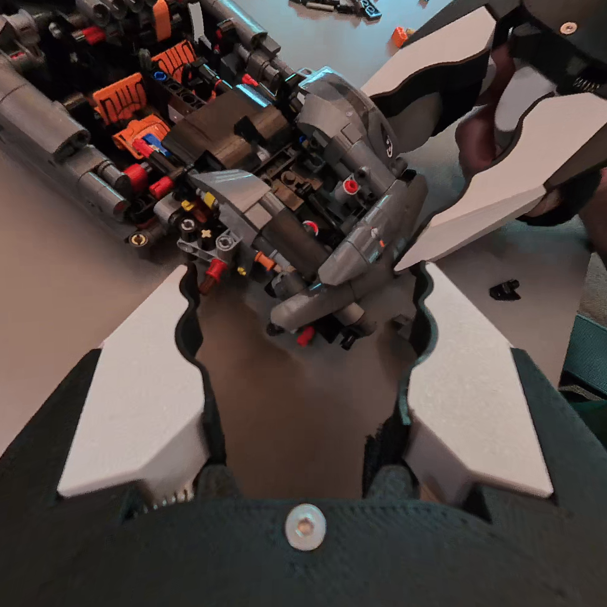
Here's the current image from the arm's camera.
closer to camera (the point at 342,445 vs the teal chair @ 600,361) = The point at 342,445
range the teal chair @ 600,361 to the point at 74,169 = 57.8 centimetres
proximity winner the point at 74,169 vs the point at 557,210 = The point at 74,169
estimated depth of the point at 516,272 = 24.1 centimetres
